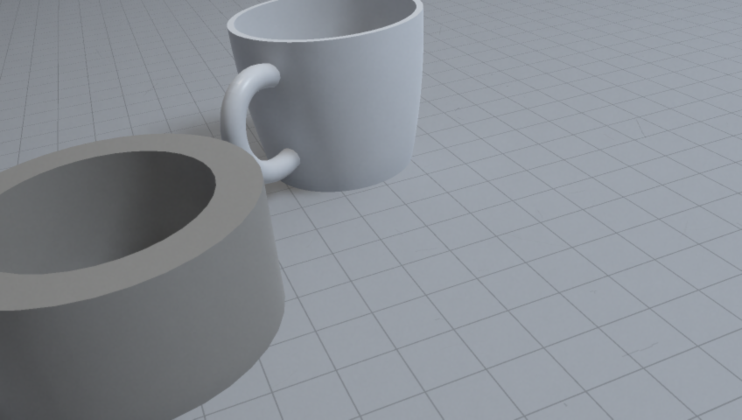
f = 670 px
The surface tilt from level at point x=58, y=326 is 90 deg.
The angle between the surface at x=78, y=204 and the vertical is 0 deg.
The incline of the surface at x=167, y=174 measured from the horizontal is 90 deg.
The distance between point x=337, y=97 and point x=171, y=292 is 12.5 centimetres.
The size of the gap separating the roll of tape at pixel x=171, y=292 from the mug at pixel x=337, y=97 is 0.8 centimetres.
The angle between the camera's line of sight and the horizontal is 30 deg.
